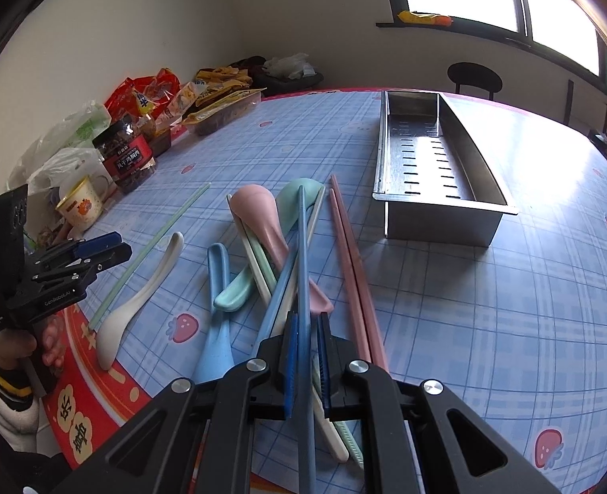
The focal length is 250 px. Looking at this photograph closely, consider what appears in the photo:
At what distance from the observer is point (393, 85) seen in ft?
3.157

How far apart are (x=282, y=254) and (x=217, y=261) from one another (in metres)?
0.051

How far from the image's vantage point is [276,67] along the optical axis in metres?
0.896

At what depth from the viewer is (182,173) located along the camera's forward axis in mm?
351

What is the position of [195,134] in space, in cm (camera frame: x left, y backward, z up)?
(25.5, -49.6, 26.7)

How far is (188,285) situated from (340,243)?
0.125m

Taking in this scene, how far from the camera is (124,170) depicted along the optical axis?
35.4 centimetres

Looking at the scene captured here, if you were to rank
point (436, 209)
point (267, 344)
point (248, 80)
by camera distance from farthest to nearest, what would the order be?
point (248, 80)
point (436, 209)
point (267, 344)

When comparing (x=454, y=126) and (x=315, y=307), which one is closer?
(x=315, y=307)

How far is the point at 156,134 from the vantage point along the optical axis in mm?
462

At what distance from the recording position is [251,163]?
29.9cm

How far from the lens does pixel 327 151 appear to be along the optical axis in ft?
0.906

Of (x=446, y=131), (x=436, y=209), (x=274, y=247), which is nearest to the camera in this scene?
(x=436, y=209)

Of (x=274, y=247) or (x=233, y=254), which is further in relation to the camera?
(x=233, y=254)

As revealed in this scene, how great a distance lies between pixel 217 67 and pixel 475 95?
1262 millimetres

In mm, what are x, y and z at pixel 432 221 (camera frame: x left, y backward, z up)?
(-83, -143, 17)

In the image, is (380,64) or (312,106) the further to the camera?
(380,64)

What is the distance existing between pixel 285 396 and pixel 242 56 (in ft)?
5.054

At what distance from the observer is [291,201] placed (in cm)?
20.1

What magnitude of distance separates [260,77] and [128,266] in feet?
3.328

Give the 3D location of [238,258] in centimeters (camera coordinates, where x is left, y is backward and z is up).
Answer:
(5.1, -18.9, -0.9)

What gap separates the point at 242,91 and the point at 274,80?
0.471 m

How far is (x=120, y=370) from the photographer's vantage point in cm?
13.9
